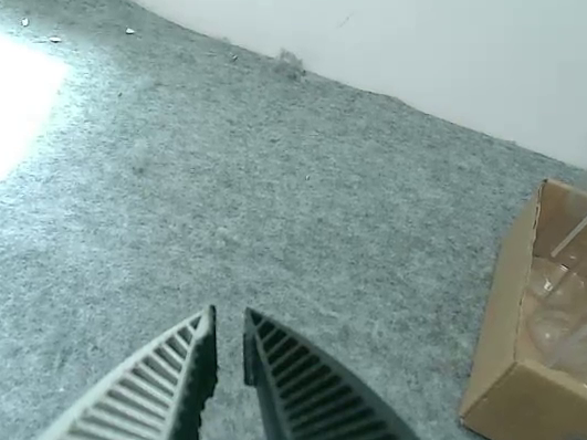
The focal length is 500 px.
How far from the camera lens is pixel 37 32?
0.382 m

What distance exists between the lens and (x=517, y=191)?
347 mm

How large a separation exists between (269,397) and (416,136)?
313mm

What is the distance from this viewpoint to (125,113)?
1.063 feet

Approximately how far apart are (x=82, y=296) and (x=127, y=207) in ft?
0.199

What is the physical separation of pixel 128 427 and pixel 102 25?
1.325 feet

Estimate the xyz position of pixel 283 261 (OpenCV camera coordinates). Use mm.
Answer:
(-5, 22, 259)

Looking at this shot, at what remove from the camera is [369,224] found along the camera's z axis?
291mm

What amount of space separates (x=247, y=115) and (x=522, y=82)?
0.245 m

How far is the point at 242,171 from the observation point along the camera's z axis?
30.5 centimetres

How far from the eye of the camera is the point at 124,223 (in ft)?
0.840

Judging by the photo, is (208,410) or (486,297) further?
(486,297)

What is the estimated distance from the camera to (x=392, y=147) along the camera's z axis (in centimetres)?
36.0

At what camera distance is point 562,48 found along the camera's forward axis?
1.350ft

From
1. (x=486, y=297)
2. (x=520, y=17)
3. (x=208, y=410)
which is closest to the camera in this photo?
(x=208, y=410)

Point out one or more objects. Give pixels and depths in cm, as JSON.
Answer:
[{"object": "box", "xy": [528, 397], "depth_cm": 19.4}, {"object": "white wall", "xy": [418, 39], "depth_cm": 45.6}]

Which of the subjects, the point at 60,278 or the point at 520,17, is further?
the point at 520,17

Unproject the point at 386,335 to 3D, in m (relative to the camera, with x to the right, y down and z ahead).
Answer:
(0.044, 0.055, 0.237)
